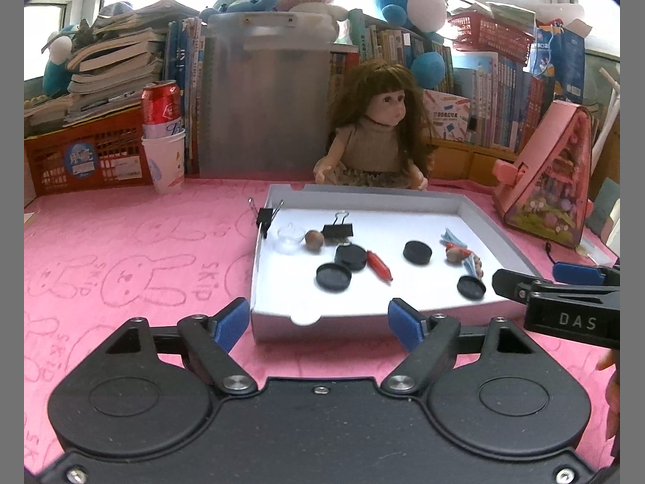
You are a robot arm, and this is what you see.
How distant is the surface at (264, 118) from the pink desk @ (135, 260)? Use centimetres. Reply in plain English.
The estimated distance from the surface at (264, 118) to the pink desk @ (135, 260) is 32.2 centimeters.
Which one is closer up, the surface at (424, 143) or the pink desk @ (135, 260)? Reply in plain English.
When the surface at (424, 143) and the pink desk @ (135, 260) are compared by distance to the camera, the closer is the pink desk @ (135, 260).
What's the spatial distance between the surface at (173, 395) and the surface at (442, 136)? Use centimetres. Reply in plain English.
A straight line from the surface at (173, 395) to the surface at (442, 136) would be 59.0 centimeters long.
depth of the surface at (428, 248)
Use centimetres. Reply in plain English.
The camera sees the surface at (428, 248) at a depth of 31.0 centimeters.
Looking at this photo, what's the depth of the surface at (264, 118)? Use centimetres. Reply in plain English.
From where the picture was taken, the surface at (264, 118) is about 45.5 centimeters away.
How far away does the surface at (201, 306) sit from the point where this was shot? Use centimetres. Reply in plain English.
Looking through the camera, the surface at (201, 306) is about 22.4 centimeters away.
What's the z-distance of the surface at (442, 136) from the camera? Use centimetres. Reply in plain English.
The z-distance from the camera to the surface at (442, 136) is 50.9 centimeters.
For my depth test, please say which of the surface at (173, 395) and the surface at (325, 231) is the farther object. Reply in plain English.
As for the surface at (173, 395) and the surface at (325, 231), the farther away is the surface at (325, 231).
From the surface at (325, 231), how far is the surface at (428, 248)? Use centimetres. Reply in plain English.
The segment joining the surface at (325, 231) and the surface at (428, 248) has a length of 12.3 centimeters.
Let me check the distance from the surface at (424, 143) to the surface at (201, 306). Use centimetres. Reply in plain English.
The distance separating the surface at (424, 143) and the surface at (201, 306) is roughly 41.8 centimeters.
